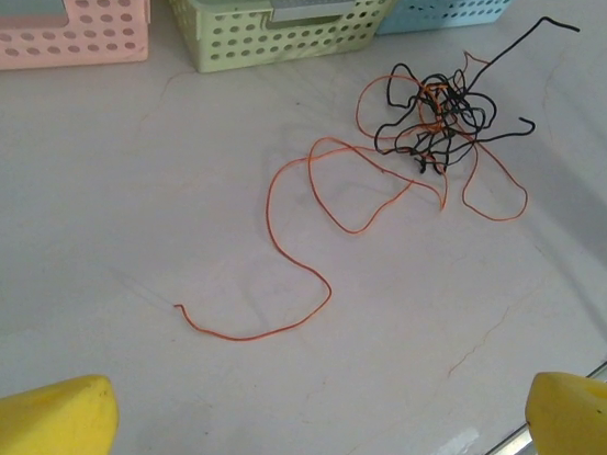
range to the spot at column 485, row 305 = 384 mm
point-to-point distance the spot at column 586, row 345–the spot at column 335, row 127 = 315 mm
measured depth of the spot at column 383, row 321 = 355 mm
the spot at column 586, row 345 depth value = 392 mm
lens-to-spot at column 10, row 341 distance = 287 mm
